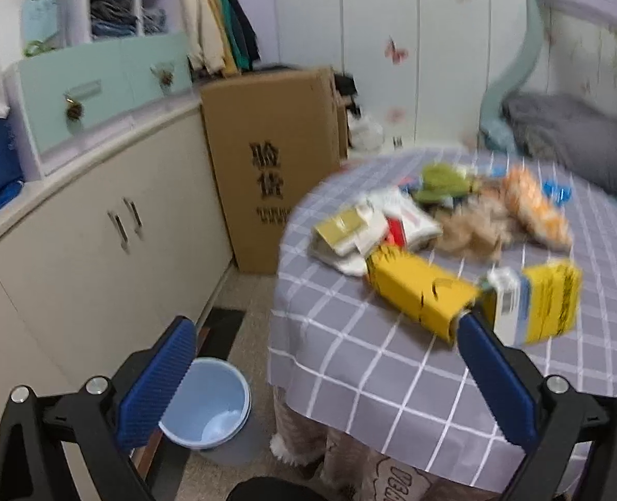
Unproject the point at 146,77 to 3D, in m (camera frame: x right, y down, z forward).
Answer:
(-0.539, -0.548, 0.826)

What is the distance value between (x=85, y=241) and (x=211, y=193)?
64.3 cm

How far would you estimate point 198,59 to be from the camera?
3.348 feet

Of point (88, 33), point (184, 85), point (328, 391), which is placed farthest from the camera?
point (184, 85)

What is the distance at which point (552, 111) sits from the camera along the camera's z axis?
1.054 meters

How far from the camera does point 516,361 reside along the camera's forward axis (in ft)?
0.241

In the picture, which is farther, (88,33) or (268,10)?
(268,10)

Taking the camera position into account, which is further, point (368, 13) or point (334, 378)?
point (368, 13)

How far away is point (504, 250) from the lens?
0.307m

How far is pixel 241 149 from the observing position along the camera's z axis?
1084mm

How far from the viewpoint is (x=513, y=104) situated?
1249 mm

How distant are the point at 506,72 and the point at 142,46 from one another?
172.8 centimetres

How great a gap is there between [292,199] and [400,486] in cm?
106.3

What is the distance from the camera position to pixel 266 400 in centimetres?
92.2

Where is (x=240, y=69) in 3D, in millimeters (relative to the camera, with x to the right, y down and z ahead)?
(-295, -751, 1157)

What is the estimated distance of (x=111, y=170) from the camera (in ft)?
2.163

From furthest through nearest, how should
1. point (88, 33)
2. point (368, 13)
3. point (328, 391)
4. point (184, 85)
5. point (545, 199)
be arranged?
point (368, 13) → point (184, 85) → point (88, 33) → point (545, 199) → point (328, 391)

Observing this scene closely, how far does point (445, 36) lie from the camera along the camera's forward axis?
1.258 m

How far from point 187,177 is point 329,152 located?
0.501 metres

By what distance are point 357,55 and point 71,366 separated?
173.9 cm

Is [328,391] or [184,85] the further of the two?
[184,85]

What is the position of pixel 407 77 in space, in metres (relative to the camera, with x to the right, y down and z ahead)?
(0.516, -0.906, 1.438)

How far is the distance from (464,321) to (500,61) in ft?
6.002
